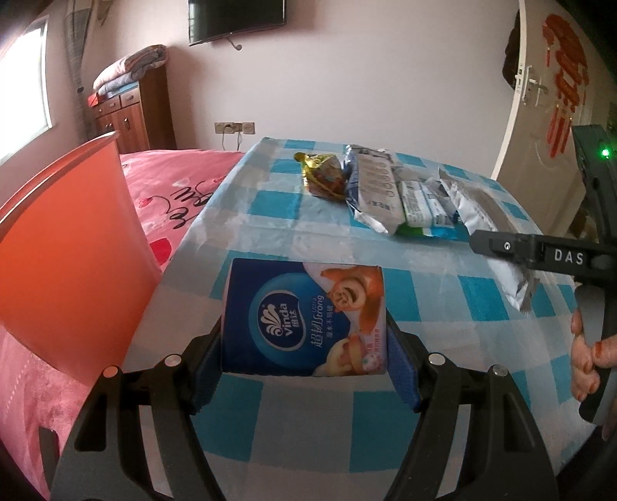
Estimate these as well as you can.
Operator: Which is the closer of the two, the gold wrapper near (322, 175) or the wooden cabinet near (131, 112)? Tell me briefly.
Robot: Should be the gold wrapper.
Operator: In this photo, does point (442, 212) lie less than 10 centimeters from the point the shot was taken from? Write 1 for yes and 0 for no.
Robot: 0
Operator: Tell me the distance from the viewpoint to the blue Vinda tissue pack near (301, 308). Tell me briefly.
Robot: 9.2 centimeters.
Operator: how far apart the gold wrapper near (322, 175) and the silver-blue packet near (372, 189)
Tell me briefly.
Robot: Around 5.8 centimeters, point to point.
Operator: How far back from the lens is point (201, 187)? Tell me briefly.
Robot: Estimated at 52.0 centimeters.
Operator: i need the depth for the pink bed near (174, 185)
Answer in a sentence.
Robot: That's 53.1 centimeters.
